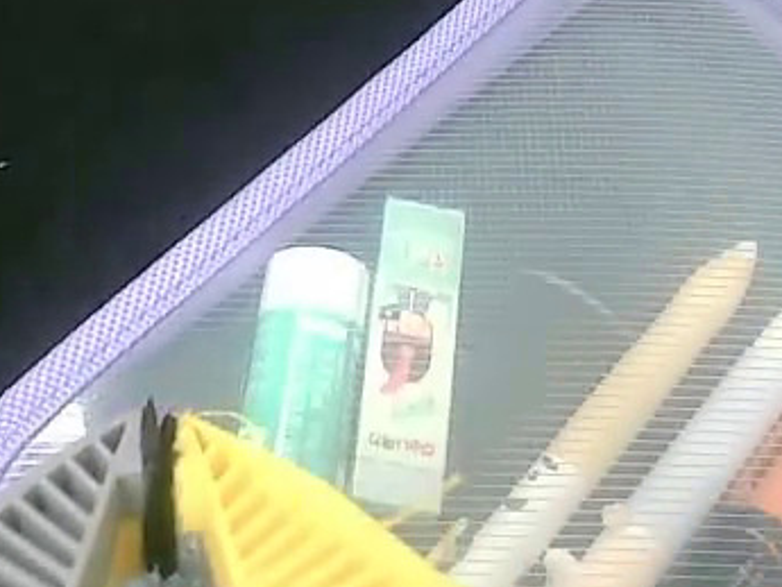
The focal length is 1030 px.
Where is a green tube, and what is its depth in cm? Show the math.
Position in the image: (302, 350)
Edge pixels: (253, 358), (357, 369)
Span in pixels = sqrt((357 - 253)^2 + (369 - 358)^2) = 105 px
Real span: about 2.0 cm
Depth = focal length * real span / span in pixels = 1030 * 2.0 / 105 = 19.6 cm
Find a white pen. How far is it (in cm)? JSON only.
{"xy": [701, 440], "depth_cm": 19.9}
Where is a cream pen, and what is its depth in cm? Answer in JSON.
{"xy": [635, 372], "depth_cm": 20.4}
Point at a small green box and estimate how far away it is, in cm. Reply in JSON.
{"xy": [415, 329], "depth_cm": 20.0}
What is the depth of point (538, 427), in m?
0.198
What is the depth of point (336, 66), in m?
0.232
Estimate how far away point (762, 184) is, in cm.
22.7
